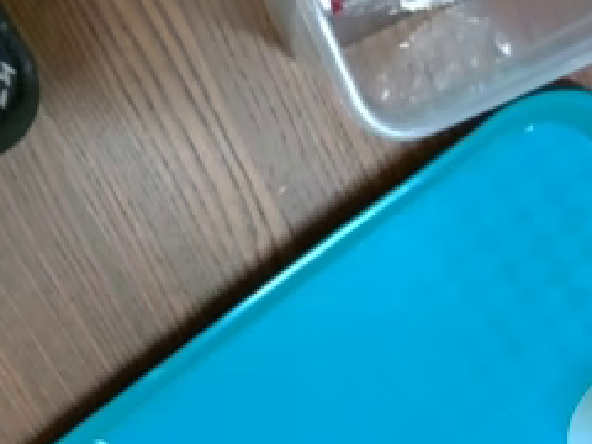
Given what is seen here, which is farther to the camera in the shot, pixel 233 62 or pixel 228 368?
pixel 228 368

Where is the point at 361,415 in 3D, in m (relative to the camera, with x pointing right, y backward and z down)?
(0.030, -0.388, 0.092)

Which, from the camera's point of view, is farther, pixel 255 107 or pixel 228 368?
pixel 228 368

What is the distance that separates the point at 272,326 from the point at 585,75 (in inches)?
6.73

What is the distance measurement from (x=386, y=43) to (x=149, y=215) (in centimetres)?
12.0

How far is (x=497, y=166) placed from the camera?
0.371m

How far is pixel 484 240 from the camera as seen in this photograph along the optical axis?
1.246 feet

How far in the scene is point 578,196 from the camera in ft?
1.267

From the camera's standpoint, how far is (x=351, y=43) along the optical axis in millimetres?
339

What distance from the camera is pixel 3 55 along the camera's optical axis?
0.986 feet

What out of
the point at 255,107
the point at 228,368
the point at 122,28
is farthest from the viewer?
the point at 228,368

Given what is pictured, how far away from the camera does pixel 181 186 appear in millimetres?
337

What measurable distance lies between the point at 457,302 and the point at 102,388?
0.167 m

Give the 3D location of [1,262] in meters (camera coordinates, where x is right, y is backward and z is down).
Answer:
(-0.124, -0.324, 0.017)

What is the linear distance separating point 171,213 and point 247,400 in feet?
0.317

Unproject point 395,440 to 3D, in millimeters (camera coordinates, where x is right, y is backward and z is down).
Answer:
(47, -396, 105)

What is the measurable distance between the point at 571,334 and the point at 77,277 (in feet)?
0.766

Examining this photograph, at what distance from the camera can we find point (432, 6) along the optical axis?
0.338m

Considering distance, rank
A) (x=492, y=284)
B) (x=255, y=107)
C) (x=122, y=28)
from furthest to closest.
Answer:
(x=492, y=284) → (x=255, y=107) → (x=122, y=28)

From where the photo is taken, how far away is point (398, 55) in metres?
0.345

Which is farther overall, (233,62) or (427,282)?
(427,282)

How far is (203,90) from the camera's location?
32.9 cm

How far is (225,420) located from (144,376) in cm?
5.0
